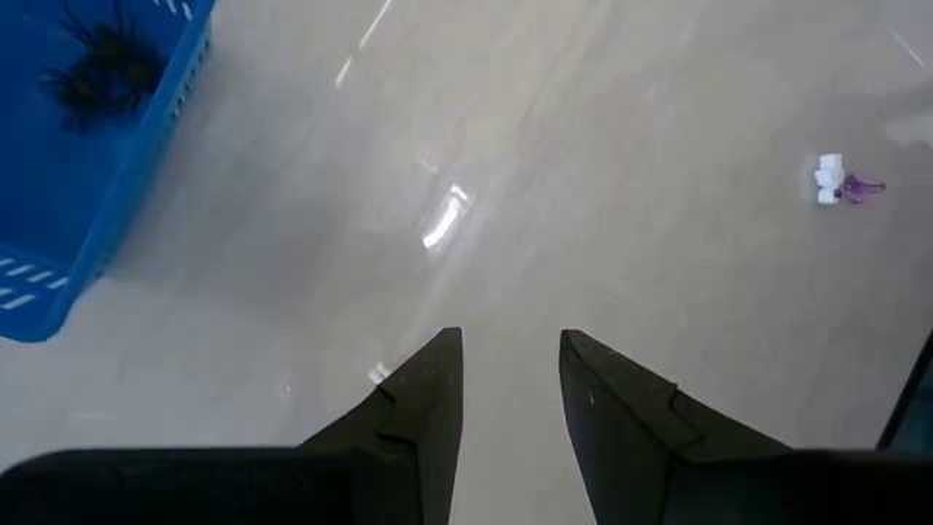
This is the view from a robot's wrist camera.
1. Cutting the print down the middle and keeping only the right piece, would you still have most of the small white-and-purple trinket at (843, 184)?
yes
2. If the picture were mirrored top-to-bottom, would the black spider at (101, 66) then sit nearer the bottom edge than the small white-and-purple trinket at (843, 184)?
yes
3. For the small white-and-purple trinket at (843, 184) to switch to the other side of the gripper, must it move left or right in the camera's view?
left
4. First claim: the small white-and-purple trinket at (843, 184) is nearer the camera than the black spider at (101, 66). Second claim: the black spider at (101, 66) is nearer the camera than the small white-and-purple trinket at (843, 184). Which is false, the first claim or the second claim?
the first claim
